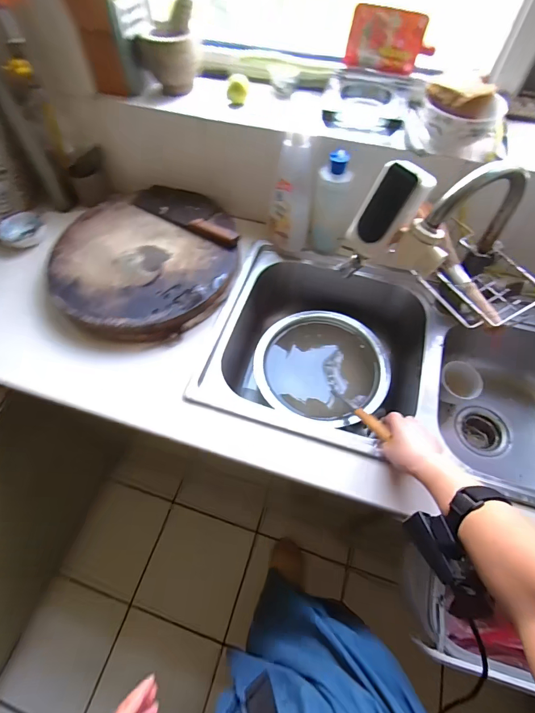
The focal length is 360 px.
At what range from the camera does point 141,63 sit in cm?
71.1

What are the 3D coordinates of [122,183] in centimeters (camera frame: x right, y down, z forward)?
(-36.7, -43.8, 89.0)

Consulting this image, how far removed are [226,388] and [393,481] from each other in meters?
0.319

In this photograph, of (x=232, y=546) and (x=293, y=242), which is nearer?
(x=293, y=242)

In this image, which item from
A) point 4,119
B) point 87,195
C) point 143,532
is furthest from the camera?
point 143,532

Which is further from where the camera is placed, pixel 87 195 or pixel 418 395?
pixel 87 195

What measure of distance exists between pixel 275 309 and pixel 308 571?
85.2cm

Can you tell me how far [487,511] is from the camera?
0.367 meters

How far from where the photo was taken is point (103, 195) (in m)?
0.921

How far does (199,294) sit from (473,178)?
472 mm

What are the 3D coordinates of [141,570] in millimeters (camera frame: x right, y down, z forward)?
(-404, 679, 1157)

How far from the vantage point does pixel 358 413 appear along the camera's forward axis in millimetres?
673

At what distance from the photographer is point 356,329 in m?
0.816

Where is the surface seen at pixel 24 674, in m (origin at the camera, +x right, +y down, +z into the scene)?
(-0.673, 0.877, 1.005)

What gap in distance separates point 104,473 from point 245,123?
110.7 cm

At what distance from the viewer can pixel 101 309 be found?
25.79 inches

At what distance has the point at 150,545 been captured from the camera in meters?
1.188

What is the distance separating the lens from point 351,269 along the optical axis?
570 mm

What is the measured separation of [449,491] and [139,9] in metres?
0.943

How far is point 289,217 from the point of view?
0.738 meters

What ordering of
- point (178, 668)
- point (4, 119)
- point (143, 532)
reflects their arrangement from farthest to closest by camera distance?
point (143, 532)
point (178, 668)
point (4, 119)

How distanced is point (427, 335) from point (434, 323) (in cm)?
2.9

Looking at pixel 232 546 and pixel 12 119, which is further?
pixel 232 546
